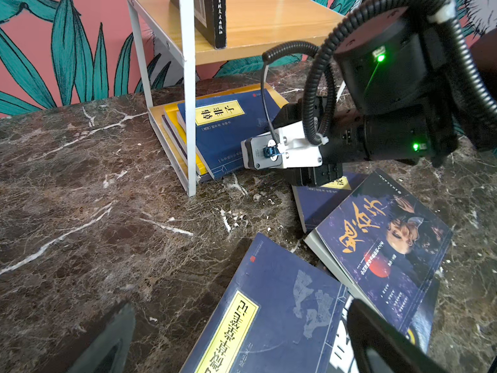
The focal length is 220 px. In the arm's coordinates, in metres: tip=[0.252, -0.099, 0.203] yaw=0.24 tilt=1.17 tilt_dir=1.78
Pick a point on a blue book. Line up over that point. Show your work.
Blue book: at (267, 337)
Where the gripper would land: (221, 354)
Error right in the image ~ 0.050 m
Error up in the image ~ 0.015 m
Image right, in the arm's axes = (cos(yaw), sin(yaw)) = (cos(0.24), sin(0.24)) = (0.971, 0.238)
Image up, in the arm's axes = (-sin(yaw), cos(yaw)) = (-0.238, 0.971)
Move = error right * image right + error up * image up = 0.050 * (0.971, 0.238) + 0.015 * (-0.238, 0.971) = (0.045, 0.026) m
Goal = tip + move = (0.252, -0.099) + (0.045, 0.026) = (0.297, -0.073) m
Length of the move = sqrt(0.045**2 + 0.026**2) = 0.052 m
Already lined up (within 0.02 m)? 0.052 >= 0.02, so no
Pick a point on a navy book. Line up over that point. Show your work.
Navy book: at (317, 200)
Where the gripper would land: (221, 354)
Error right in the image ~ 0.149 m
Error up in the image ~ 0.194 m
Image right, in the arm's axes = (cos(yaw), sin(yaw)) = (cos(0.24), sin(0.24)) = (0.971, 0.238)
Image up, in the arm's axes = (-sin(yaw), cos(yaw)) = (-0.238, 0.971)
Move = error right * image right + error up * image up = 0.149 * (0.971, 0.238) + 0.194 * (-0.238, 0.971) = (0.099, 0.224) m
Goal = tip + move = (0.252, -0.099) + (0.099, 0.224) = (0.351, 0.125) m
Length of the move = sqrt(0.099**2 + 0.224**2) = 0.245 m
Already lined up (within 0.02 m)? 0.245 >= 0.02, so no
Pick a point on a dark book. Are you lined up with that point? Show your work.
Dark book: at (381, 240)
Where the gripper would land: (221, 354)
Error right in the image ~ 0.223 m
Error up in the image ~ 0.123 m
Image right, in the arm's axes = (cos(yaw), sin(yaw)) = (cos(0.24), sin(0.24)) = (0.971, 0.238)
Image up, in the arm's axes = (-sin(yaw), cos(yaw)) = (-0.238, 0.971)
Move = error right * image right + error up * image up = 0.223 * (0.971, 0.238) + 0.123 * (-0.238, 0.971) = (0.187, 0.173) m
Goal = tip + move = (0.252, -0.099) + (0.187, 0.173) = (0.439, 0.074) m
Length of the move = sqrt(0.187**2 + 0.173**2) = 0.255 m
Lined up (within 0.02 m)? 0.255 >= 0.02, so no
